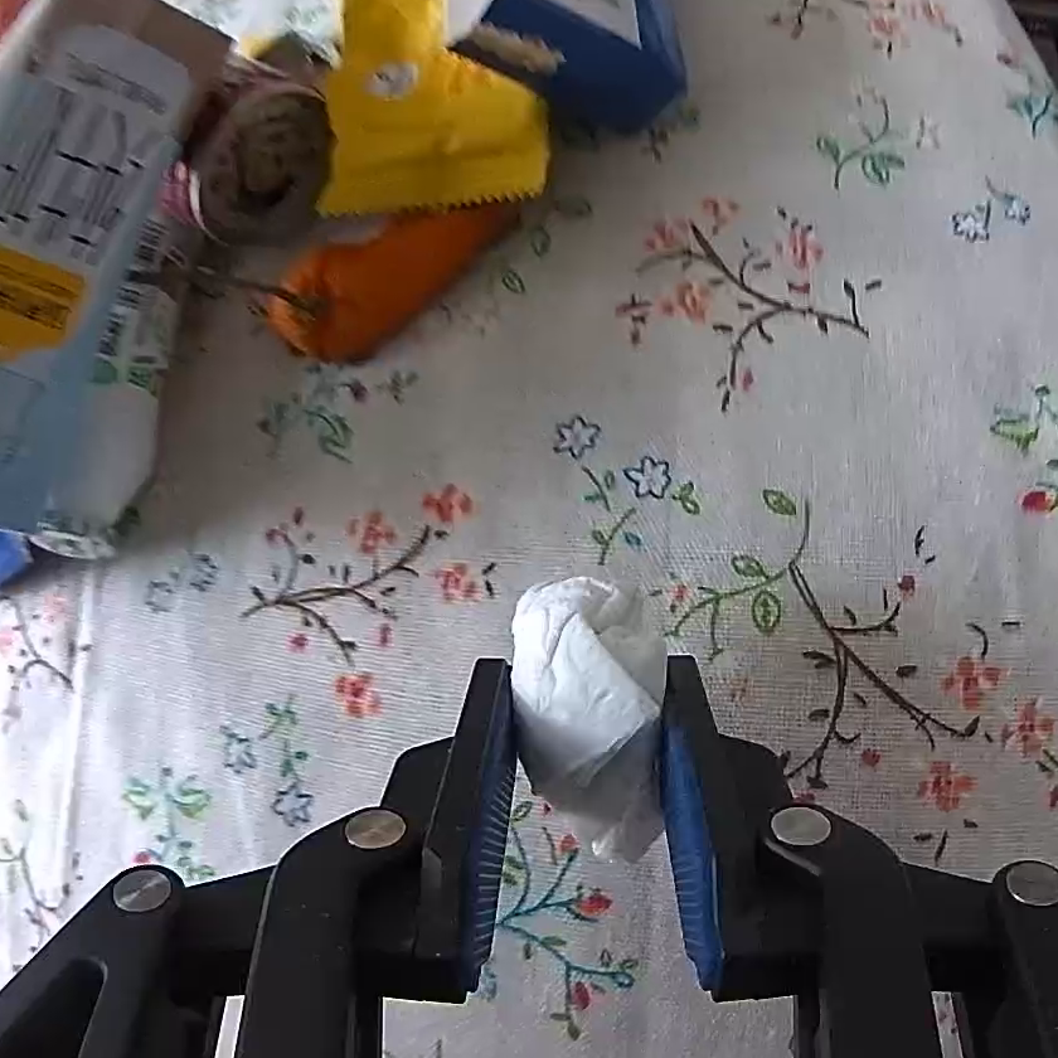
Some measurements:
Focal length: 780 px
- Along the image's horizontal, which way should someone push the orange wrapper to move it toward the crumpled white tissue, left or right?
= right
- From the viewpoint of someone standing in front of the camera but facing toward the lens, on which side, left or right, does the orange wrapper sit relative to the crumpled white tissue?
= right
- Sweeping upward from the bottom border of the picture, would the crumpled white tissue be reached after the orange wrapper?
= no
